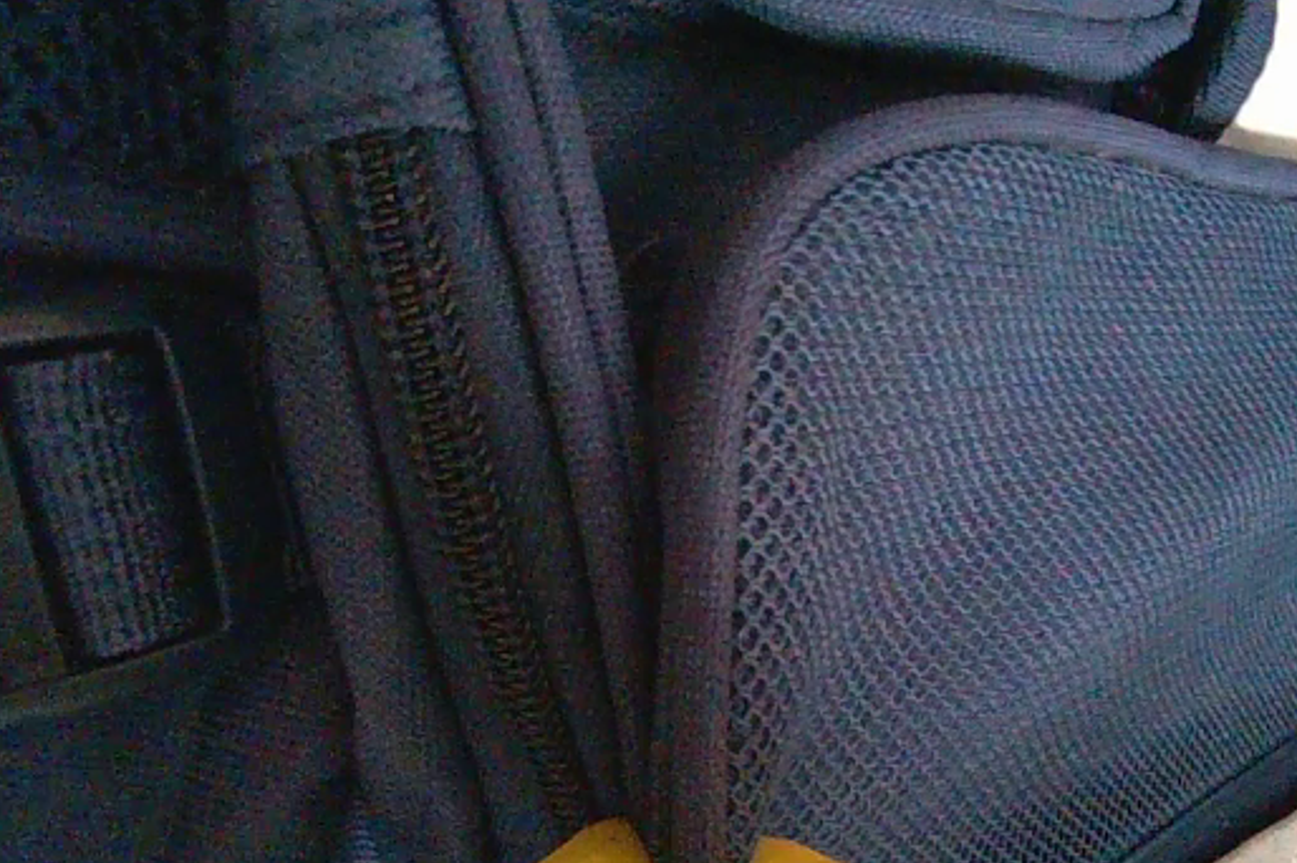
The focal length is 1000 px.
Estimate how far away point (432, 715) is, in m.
0.096
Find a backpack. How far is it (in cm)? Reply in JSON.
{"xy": [485, 389], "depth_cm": 8.4}
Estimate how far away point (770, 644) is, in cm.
9.0
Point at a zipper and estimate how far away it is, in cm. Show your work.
Position in the image: (392, 256)
Endpoints: (355, 139), (502, 714)
Apparent size = √((502 − 355)² + (714 − 139)²) = 593 px
Real size ≈ 5.2 cm
Distance from the camera = focal length × real size / apparent size = 1000 × 5.2 / 593 = 8.8 cm
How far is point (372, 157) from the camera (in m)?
0.078
